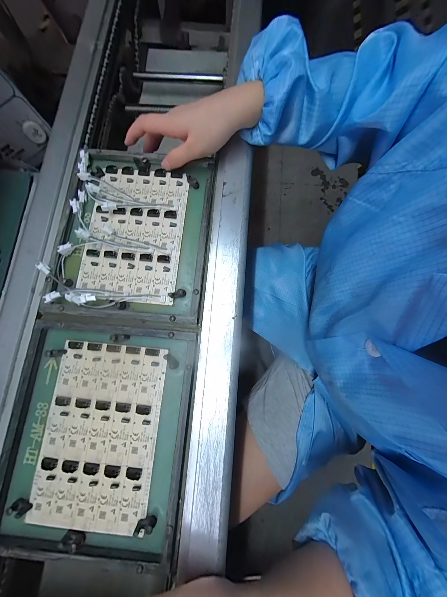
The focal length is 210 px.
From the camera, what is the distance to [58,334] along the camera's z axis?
25.6 cm

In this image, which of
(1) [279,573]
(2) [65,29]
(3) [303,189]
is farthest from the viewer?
(3) [303,189]

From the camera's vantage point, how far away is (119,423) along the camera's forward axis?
0.237 metres

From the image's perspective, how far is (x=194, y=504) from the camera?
215 mm

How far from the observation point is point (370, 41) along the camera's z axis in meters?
0.237

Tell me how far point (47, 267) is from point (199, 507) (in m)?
0.327

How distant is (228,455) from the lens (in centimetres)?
22.4

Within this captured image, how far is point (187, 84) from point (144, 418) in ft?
2.012

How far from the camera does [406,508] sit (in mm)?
217

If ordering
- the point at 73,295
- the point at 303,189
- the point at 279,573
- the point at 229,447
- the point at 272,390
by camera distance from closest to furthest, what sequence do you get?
the point at 229,447 < the point at 73,295 < the point at 272,390 < the point at 279,573 < the point at 303,189

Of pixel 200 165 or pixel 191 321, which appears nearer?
pixel 191 321

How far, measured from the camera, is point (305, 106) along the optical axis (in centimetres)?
25.8

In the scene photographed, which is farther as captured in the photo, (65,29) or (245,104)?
(65,29)

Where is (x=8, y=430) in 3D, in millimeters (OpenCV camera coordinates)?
(-243, 149, 232)

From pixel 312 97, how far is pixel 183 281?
0.272 meters

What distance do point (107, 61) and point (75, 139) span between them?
0.161 metres

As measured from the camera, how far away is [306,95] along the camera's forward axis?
0.248 meters

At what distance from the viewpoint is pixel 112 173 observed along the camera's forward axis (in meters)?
0.299

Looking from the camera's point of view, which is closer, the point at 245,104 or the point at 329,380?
the point at 245,104

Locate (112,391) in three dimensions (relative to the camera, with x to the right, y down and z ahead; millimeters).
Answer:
(-133, 111, 246)

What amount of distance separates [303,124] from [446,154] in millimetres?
165

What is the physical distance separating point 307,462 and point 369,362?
0.257 meters

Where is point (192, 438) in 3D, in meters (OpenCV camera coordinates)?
(-0.035, 0.157, 0.230)
